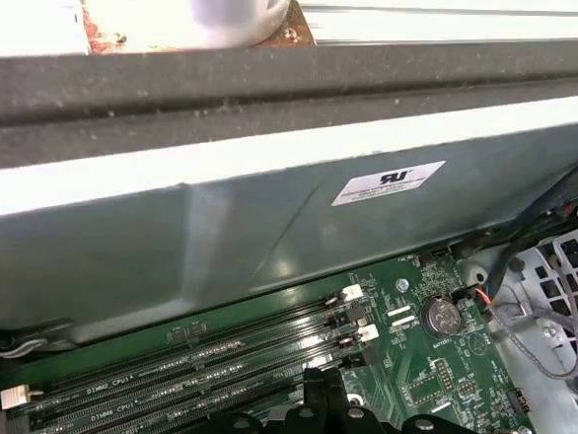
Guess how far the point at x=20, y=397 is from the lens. The point at x=20, y=397 sits about 5.4 in away.
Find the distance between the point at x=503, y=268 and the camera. Close to 10.3 in.
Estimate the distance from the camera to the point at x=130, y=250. Maybe 3.9 in.
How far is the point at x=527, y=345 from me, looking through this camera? About 9.6 in.
